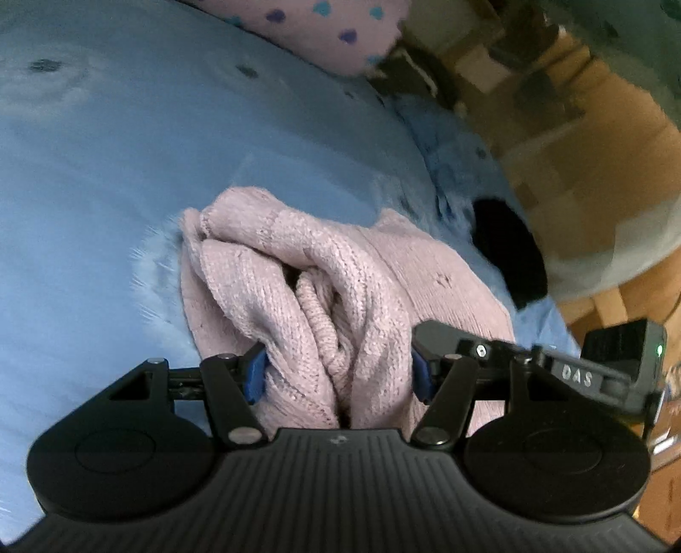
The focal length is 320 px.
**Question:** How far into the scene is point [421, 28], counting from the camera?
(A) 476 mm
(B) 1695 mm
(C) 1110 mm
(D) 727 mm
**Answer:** (C) 1110 mm

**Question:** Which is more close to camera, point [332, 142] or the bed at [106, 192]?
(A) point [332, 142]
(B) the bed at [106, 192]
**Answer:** (B) the bed at [106, 192]

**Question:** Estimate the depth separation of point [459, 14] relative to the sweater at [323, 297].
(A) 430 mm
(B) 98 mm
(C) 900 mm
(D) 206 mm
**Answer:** (C) 900 mm

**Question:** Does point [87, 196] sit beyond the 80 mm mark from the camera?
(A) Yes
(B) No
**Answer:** (A) Yes

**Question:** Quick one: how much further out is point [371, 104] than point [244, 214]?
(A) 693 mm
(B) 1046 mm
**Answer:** (A) 693 mm

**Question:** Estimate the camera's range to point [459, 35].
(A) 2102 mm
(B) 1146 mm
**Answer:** (B) 1146 mm

